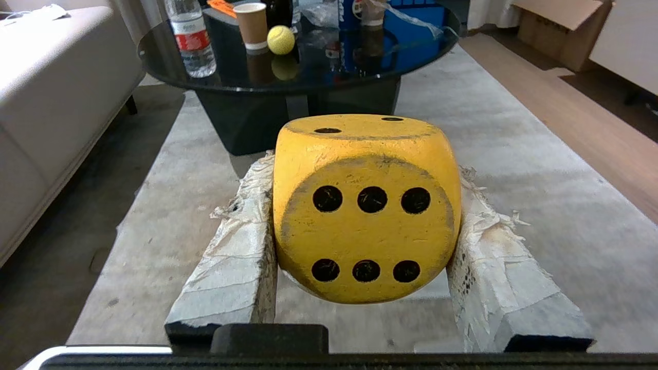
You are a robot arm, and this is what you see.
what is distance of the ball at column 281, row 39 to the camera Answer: 77.3 centimeters
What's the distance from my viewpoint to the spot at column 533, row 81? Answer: 158.1 centimeters
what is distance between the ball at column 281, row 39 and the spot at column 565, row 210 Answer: 92.6 centimeters
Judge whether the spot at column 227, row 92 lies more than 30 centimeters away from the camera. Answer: yes
